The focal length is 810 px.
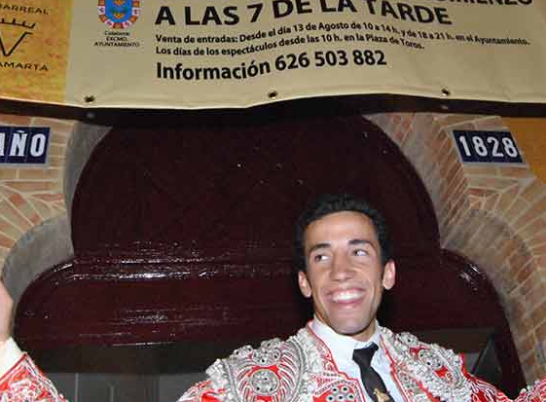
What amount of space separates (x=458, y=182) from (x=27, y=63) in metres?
1.95

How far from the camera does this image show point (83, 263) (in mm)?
3511

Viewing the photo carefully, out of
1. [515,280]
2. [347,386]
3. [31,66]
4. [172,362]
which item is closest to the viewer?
[347,386]

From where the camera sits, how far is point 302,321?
11.6 ft

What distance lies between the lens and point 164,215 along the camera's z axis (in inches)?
147

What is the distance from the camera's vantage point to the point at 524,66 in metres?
3.28

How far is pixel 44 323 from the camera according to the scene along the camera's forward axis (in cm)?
338

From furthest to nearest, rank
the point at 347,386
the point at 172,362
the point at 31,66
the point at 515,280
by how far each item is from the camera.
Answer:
the point at 172,362 → the point at 515,280 → the point at 31,66 → the point at 347,386

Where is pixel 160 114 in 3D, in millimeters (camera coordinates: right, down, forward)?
(-564, -433, 4053)

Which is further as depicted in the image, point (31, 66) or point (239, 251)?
point (239, 251)

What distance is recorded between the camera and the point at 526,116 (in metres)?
3.97

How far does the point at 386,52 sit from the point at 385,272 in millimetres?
984

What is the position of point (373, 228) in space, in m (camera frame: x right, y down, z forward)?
(0.32, 0.09, 2.53)

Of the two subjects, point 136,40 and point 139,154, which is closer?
point 136,40

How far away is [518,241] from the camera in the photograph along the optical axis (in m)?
3.55

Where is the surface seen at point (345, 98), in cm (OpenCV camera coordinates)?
(38, -53, 422)

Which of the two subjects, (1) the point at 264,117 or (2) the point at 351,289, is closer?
(2) the point at 351,289

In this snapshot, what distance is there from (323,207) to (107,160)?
162 centimetres

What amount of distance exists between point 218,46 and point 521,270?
5.41ft

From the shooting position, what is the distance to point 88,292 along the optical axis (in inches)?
137

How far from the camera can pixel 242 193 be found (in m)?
3.84

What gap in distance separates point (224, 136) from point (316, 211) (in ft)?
5.13

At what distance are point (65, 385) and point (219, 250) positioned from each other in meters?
1.70
